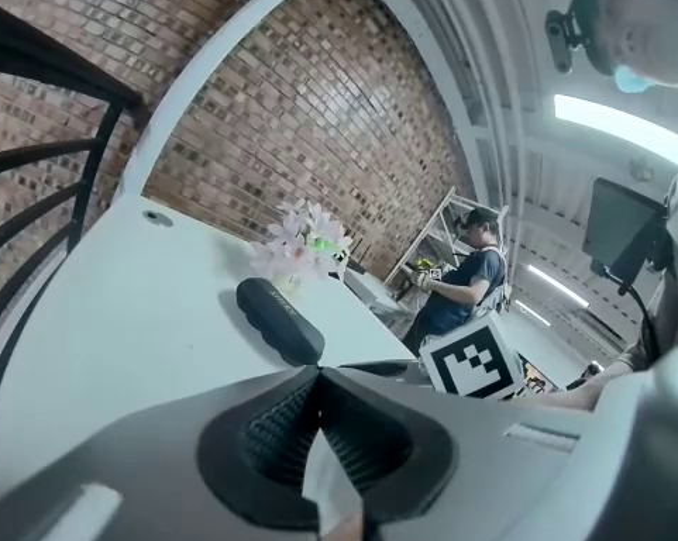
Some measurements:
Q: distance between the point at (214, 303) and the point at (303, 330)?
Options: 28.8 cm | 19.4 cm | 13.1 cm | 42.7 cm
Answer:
13.1 cm
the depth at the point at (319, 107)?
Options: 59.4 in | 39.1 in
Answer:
39.1 in
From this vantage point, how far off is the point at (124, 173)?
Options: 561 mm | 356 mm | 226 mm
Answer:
561 mm
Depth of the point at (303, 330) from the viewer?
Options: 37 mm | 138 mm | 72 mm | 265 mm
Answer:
265 mm
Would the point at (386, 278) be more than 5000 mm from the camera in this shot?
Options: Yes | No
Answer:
No
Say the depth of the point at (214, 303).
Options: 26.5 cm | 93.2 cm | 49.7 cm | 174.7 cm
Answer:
26.5 cm
